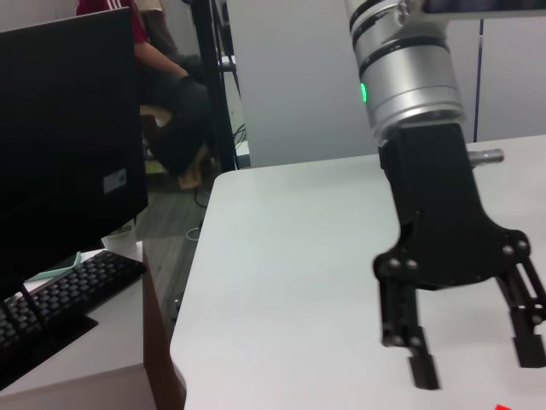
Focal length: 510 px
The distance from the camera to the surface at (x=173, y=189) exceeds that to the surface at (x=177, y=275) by 69.1 centimeters.
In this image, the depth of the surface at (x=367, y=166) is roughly 73.7 centimeters.
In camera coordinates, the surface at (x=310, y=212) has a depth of 64.1 centimeters.
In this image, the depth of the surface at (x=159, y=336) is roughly 101.1 centimeters.
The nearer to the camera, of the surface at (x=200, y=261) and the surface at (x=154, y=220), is the surface at (x=200, y=261).
